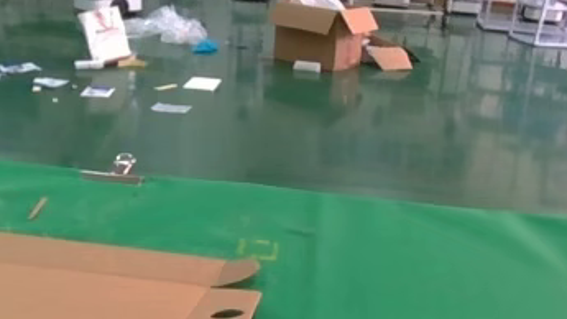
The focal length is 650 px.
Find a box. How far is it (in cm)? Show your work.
Pixel: (318, 35)
Endpoints: (276, 32), (361, 41)
Span in the image = sqrt((361 - 276)^2 + (41 - 32)^2) = 85 px
Physical span: about 55.1 cm
Distance = focal length * physical span / span in the image = 650 * 55.1 / 85 = 421.4 cm
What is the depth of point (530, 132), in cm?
330.7
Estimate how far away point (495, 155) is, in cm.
302.0
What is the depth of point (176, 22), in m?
4.649
